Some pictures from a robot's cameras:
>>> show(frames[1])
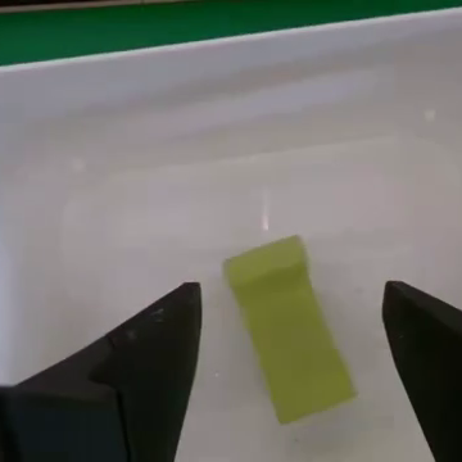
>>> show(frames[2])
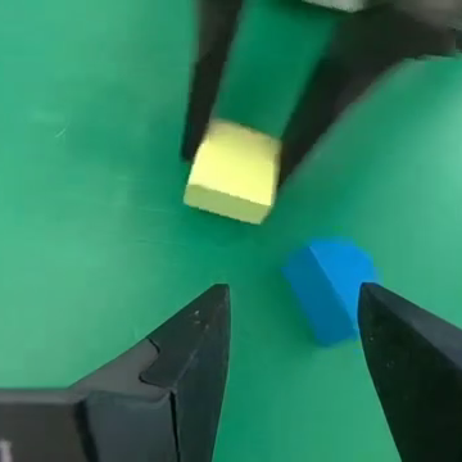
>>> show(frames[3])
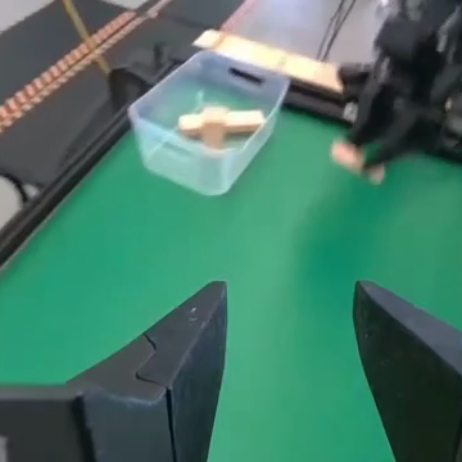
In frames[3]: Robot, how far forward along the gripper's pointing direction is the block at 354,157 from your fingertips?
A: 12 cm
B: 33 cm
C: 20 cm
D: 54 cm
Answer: B
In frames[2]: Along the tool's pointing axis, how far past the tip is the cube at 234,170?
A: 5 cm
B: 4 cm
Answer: A
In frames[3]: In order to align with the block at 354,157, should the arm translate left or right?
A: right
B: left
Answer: A
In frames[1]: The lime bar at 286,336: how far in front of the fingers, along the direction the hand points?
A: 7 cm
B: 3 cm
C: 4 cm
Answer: C
